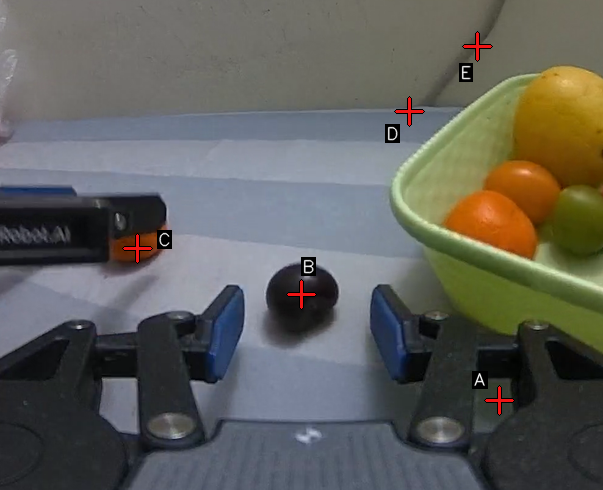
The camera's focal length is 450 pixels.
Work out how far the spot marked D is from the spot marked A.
approximately 10.3 in

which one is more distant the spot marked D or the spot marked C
the spot marked D

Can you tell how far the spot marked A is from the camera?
approximately 5.1 in

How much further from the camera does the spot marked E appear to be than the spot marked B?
approximately 5.7 in

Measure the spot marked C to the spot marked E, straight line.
approximately 11.1 in

